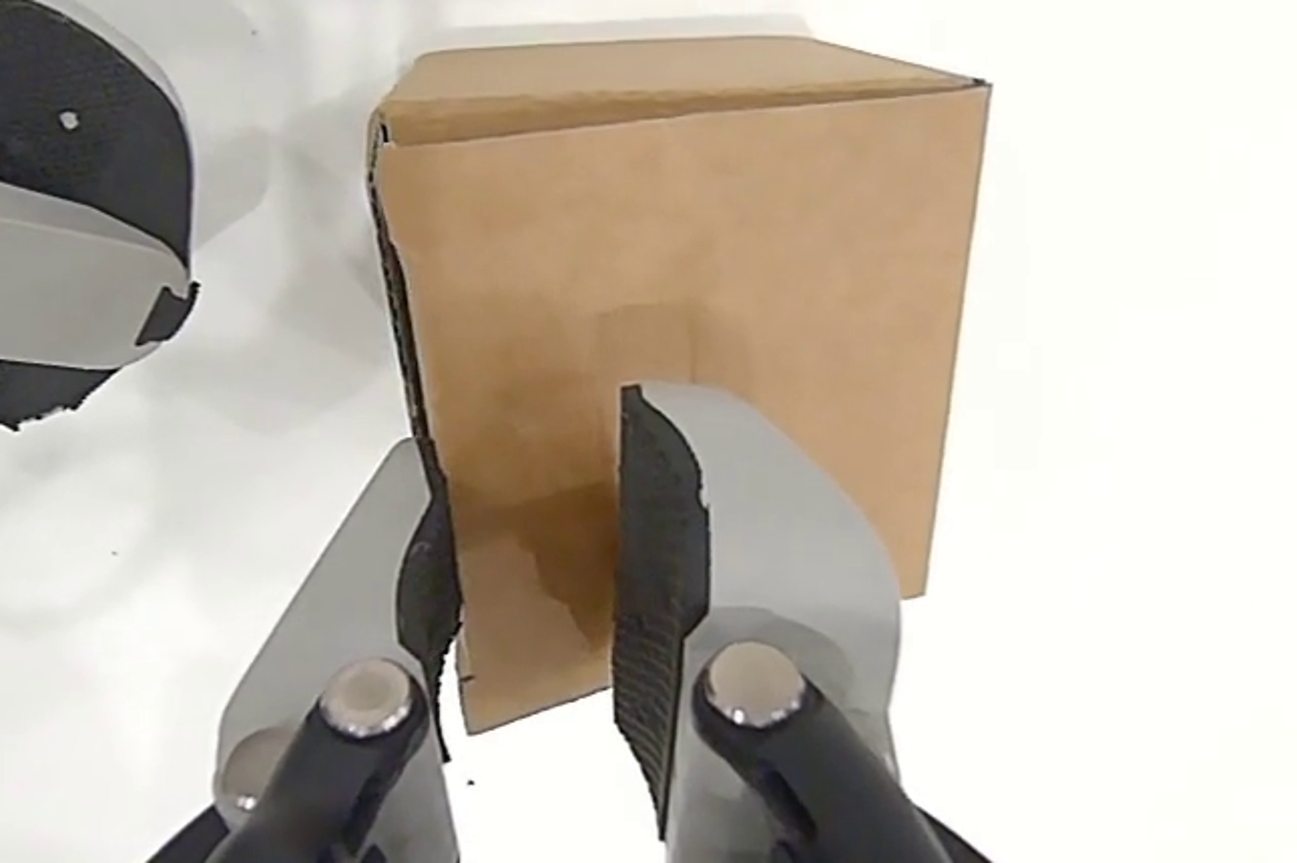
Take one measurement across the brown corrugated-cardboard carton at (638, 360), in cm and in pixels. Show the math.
True span: about 7.9 cm
Endpoints: (412, 399), (960, 305)
Span in pixels = sqrt((960 - 412)^2 + (399 - 305)^2) = 556 px
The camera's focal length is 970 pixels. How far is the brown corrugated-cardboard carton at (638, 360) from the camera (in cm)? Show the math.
Depth = focal length * true span / span in pixels = 970 * 7.9 / 556 = 13.8 cm
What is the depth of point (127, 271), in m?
0.13
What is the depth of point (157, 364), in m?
0.21
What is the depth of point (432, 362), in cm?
12.1
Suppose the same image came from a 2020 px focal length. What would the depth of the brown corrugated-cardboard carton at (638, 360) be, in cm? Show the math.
Depth = focal length * true span / span in pixels = 2020 * 7.9 / 556 = 28.7 cm
